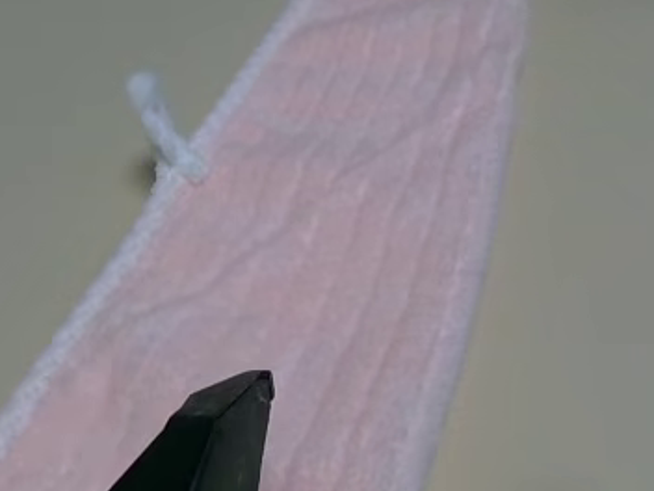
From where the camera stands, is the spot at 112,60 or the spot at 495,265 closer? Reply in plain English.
The spot at 495,265 is nearer the lens.

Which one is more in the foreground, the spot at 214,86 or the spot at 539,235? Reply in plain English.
The spot at 539,235 is nearer.

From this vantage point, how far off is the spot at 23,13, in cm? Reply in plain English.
The depth is 43.9 cm.

